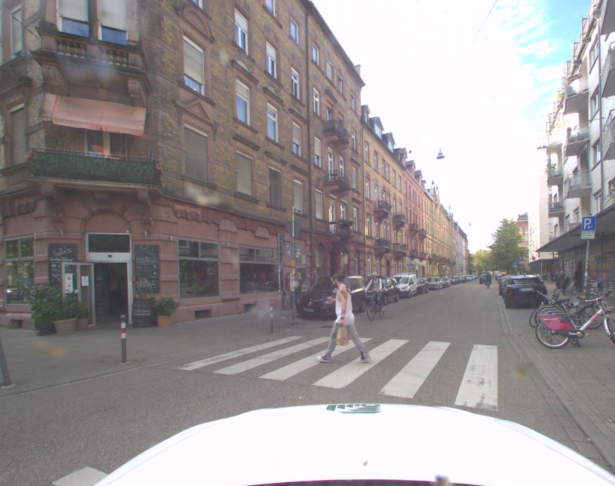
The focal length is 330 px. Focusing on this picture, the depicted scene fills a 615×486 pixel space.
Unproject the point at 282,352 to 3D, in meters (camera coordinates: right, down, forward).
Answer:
(-0.50, 2.32, 6.99)

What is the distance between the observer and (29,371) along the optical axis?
654 cm

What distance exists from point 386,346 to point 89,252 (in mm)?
10309

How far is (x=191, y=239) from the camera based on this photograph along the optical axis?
13297 mm

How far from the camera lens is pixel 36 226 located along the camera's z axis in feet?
39.2

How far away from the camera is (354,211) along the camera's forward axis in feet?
93.4

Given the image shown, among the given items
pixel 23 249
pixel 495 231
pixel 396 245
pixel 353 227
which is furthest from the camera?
pixel 495 231

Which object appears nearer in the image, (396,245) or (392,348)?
(392,348)

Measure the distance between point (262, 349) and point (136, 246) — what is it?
22.5ft

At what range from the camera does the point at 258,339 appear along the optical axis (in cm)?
924

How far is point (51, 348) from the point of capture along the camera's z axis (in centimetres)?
838

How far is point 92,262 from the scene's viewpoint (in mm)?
11943

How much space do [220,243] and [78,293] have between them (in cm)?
507

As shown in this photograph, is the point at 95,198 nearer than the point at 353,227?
Yes

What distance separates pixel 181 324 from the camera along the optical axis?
39.5 ft

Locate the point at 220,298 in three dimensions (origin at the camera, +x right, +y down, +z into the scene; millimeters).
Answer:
(-3543, 2339, 14236)

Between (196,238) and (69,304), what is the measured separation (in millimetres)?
4432

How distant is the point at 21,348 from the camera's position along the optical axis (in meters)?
8.54

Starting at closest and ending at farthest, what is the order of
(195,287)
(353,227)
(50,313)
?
(50,313)
(195,287)
(353,227)

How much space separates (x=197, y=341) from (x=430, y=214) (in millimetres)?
57420

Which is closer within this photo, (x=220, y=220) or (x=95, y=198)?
(x=95, y=198)

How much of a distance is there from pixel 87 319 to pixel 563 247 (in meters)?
30.0

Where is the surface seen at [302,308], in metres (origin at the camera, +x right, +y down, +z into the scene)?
(-0.14, 2.64, 13.37)
